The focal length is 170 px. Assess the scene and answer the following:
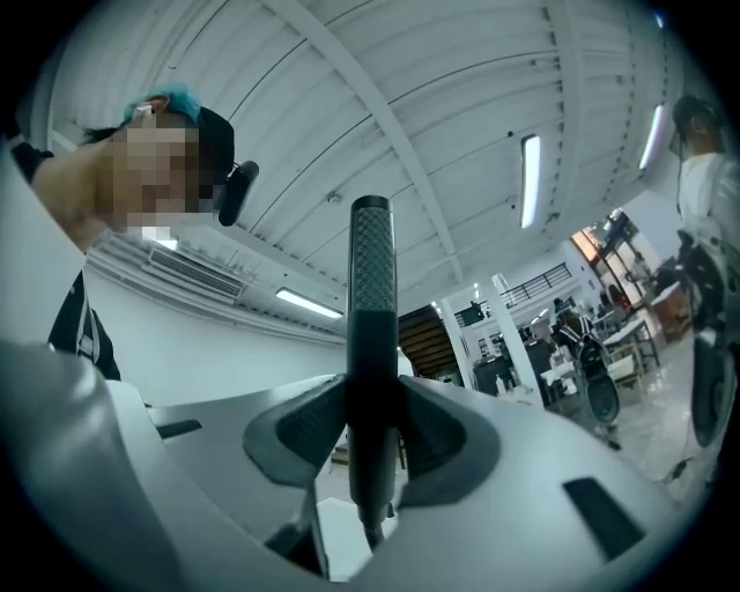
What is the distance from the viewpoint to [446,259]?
2.186 m

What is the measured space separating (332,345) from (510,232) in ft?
14.014

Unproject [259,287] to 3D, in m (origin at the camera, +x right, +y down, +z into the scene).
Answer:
(-1.568, -0.070, 2.191)

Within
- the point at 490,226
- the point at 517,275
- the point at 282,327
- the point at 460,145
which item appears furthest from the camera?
the point at 517,275

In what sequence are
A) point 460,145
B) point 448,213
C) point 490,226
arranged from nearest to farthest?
point 460,145 → point 448,213 → point 490,226

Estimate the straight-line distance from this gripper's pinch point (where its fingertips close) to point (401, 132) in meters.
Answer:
1.511

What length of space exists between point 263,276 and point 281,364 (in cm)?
169.2

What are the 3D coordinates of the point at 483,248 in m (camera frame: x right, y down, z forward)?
(1.746, -0.692, 2.404)

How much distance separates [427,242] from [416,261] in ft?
1.254

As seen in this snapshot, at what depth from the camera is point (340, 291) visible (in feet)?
8.424

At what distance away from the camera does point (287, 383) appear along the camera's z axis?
2768 millimetres

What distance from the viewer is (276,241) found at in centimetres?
172.2

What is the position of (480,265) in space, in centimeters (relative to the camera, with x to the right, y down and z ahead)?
(193.2, -48.1, 279.5)

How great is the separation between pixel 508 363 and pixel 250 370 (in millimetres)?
4139

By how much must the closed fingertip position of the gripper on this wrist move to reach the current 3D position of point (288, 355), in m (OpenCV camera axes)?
(-1.588, 1.158, 2.938)

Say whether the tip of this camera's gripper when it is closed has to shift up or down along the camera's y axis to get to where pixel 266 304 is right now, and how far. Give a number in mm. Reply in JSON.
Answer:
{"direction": "down", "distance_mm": 162}

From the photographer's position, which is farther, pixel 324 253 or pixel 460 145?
pixel 324 253

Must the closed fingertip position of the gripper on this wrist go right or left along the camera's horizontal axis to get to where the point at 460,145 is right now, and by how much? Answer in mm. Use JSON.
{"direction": "right", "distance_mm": 773}

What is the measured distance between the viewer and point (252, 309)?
2.798m

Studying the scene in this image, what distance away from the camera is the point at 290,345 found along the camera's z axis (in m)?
3.186

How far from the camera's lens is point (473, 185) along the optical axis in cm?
149.9

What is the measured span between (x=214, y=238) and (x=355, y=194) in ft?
5.211

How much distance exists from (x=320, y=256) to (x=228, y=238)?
102.6 centimetres

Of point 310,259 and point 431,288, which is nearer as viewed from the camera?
point 310,259

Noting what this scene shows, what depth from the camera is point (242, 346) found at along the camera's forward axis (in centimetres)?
238.3

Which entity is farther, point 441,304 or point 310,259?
point 441,304

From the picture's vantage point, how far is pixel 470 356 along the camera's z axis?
135.52 inches
